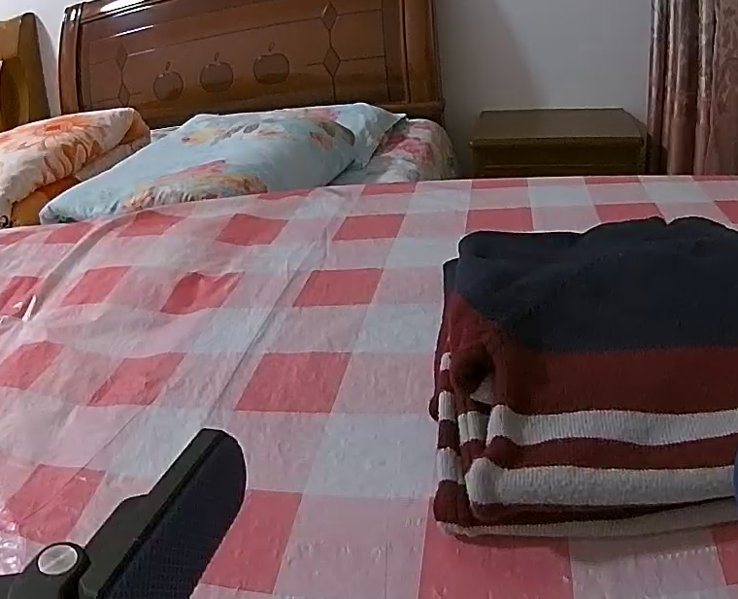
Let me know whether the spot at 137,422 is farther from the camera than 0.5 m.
Nope.
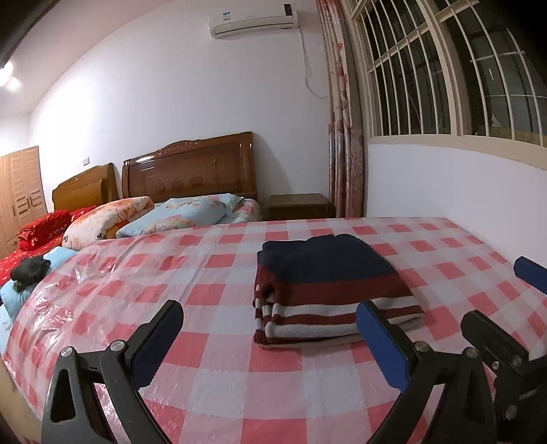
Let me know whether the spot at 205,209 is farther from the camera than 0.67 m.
Yep.
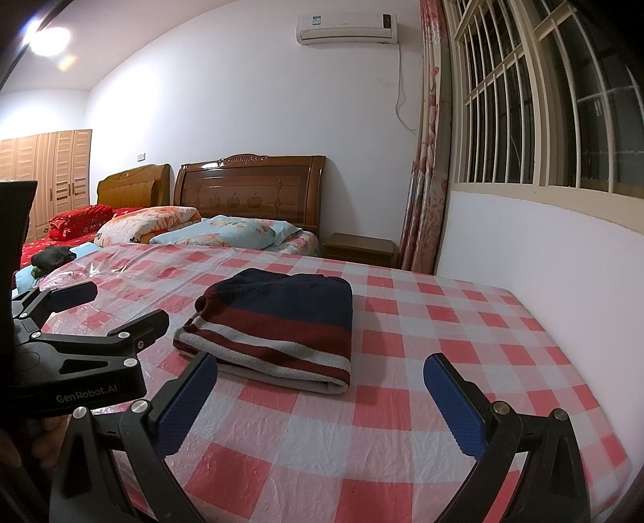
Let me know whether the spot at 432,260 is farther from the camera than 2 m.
Nope.
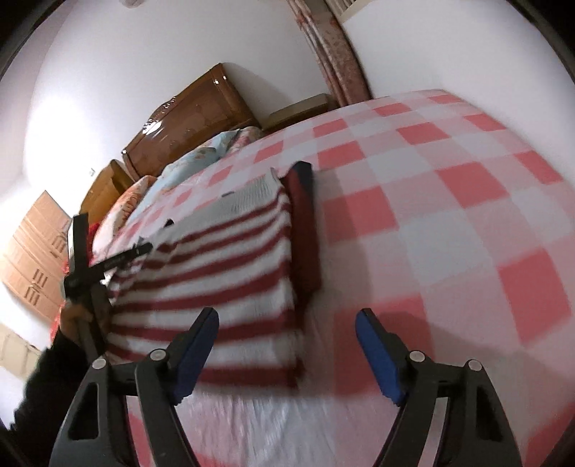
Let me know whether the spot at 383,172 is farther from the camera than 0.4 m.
Nope.
